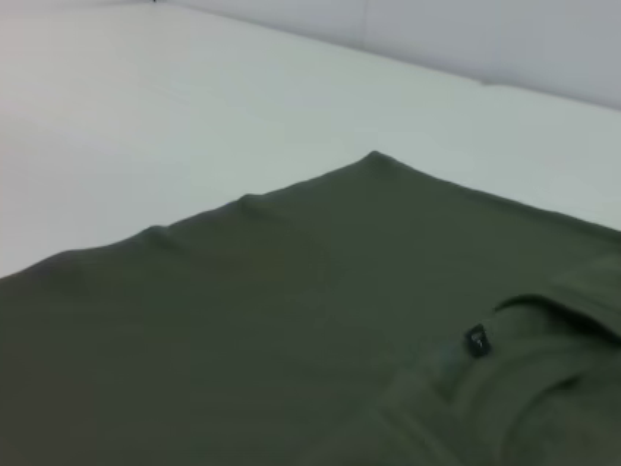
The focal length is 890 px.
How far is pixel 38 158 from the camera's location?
0.69 meters

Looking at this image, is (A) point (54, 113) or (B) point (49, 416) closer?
(B) point (49, 416)

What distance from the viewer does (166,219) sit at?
1.979 ft

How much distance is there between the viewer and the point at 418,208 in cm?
65.3

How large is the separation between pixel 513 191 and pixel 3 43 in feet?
2.12

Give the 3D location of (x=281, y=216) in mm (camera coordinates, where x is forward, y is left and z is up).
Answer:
(624, 20, 12)

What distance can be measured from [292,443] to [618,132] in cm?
62.8

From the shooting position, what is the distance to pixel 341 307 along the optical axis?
503 mm

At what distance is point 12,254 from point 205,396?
0.629 ft

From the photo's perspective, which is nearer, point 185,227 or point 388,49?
point 185,227

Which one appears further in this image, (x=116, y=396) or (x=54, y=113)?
(x=54, y=113)

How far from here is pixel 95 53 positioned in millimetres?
1045

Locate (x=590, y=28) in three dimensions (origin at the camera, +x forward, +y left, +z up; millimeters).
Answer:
(978, -300, 220)

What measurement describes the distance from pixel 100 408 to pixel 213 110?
1.663 feet

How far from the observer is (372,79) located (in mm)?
1027

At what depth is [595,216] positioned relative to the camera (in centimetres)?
67.3

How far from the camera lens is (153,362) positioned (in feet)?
1.41
